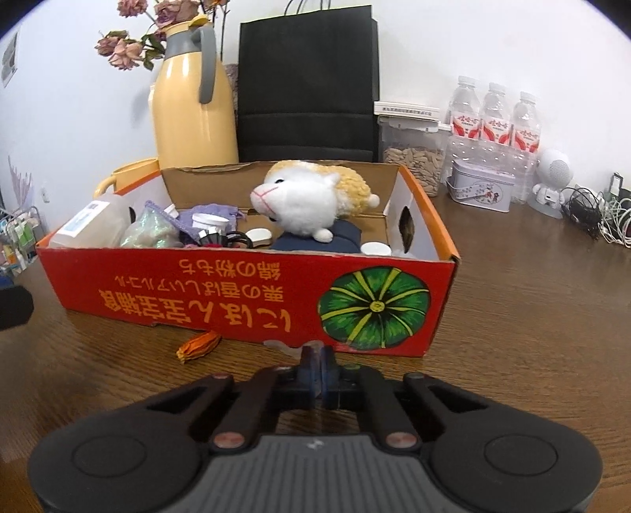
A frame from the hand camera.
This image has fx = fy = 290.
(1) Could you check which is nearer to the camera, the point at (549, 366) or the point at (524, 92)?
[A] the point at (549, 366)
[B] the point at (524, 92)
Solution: A
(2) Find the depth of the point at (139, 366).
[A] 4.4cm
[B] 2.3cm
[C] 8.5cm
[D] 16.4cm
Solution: D
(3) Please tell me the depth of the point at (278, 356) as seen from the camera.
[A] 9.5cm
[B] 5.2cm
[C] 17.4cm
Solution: C
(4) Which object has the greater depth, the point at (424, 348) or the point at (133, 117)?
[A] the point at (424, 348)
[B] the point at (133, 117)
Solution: B
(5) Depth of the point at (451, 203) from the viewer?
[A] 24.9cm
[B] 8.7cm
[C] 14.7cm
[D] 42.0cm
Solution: D
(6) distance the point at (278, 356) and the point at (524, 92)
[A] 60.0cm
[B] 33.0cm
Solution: A
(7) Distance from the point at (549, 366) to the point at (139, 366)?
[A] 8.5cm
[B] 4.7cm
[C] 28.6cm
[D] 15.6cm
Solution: C
